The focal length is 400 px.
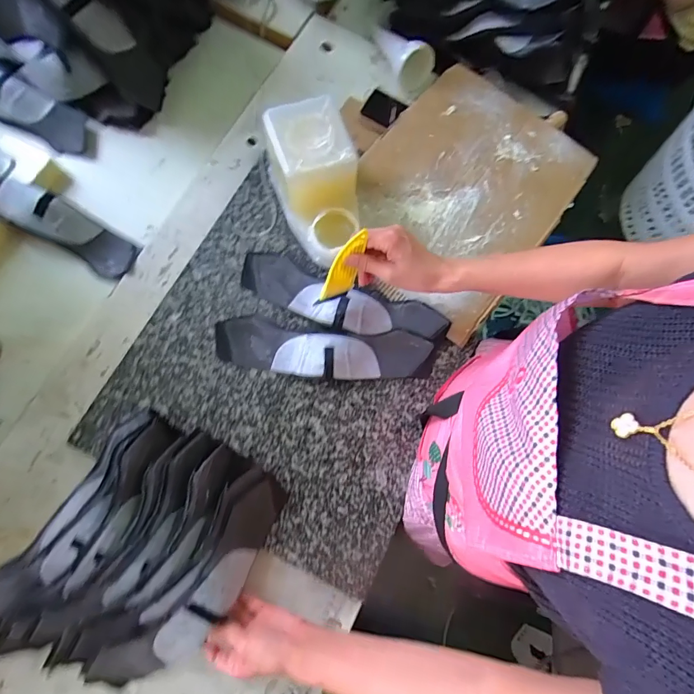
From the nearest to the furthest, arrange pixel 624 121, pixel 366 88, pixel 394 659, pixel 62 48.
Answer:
pixel 394 659 → pixel 62 48 → pixel 366 88 → pixel 624 121

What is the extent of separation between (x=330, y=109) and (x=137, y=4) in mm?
360

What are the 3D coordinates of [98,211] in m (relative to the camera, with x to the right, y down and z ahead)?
(-0.410, -0.223, 0.664)

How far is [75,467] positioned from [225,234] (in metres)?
0.391

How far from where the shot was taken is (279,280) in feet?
1.995

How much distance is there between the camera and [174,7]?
68.0cm

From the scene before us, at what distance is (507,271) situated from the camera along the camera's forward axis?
0.473 meters

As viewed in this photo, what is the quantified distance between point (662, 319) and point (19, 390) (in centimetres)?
77.8

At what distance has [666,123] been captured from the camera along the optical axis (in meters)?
1.239

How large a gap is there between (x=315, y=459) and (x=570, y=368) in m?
0.376

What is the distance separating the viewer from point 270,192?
0.647 metres

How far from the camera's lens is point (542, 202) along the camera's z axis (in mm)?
663

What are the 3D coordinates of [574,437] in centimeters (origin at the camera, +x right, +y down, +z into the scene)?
(14.5, 5.8, 25.7)

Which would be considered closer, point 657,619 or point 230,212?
point 657,619

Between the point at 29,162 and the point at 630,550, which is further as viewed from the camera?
the point at 29,162

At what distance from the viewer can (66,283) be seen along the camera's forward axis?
63.9cm

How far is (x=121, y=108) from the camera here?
0.663 metres

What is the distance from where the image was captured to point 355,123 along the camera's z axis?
0.705 m

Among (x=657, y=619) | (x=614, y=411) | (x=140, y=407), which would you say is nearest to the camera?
(x=657, y=619)

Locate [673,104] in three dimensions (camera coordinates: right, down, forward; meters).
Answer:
(0.948, -0.704, 1.167)

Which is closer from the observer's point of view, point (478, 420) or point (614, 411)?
point (614, 411)

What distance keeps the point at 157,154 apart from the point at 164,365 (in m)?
0.372

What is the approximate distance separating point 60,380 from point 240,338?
248 millimetres
